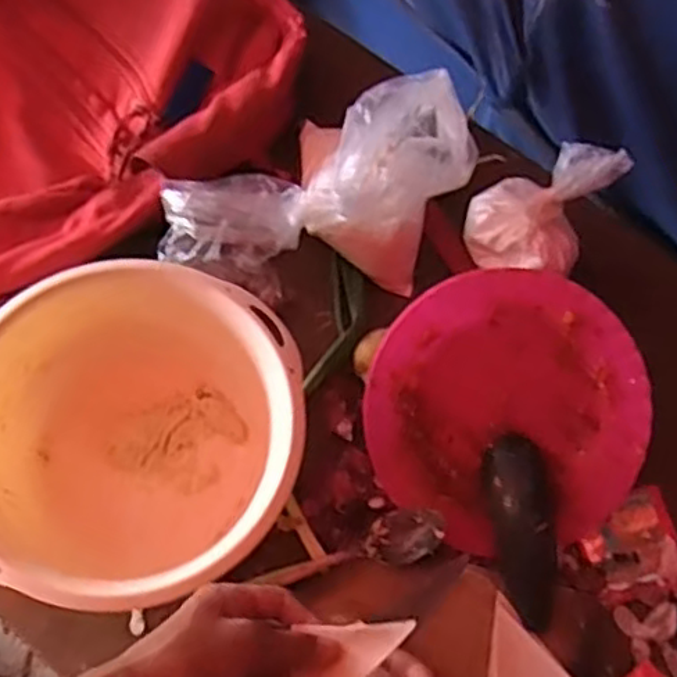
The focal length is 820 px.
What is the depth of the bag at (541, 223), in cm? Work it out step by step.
Edge pixels: (475, 264), (626, 152)
True size ≈ 15.1 cm
Apparent size = √((626 - 475)² + (264 - 152)²) = 188 px
Depth = focal length × true size / apparent size = 820 × 15.1 / 188 = 65.9 cm
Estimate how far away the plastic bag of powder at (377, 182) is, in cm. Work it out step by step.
Edge pixels: (403, 75), (403, 297)
True size ≈ 18.6 cm
Apparent size = 297 - 75 = 222 px
Depth = focal length × true size / apparent size = 820 × 18.6 / 222 = 68.7 cm
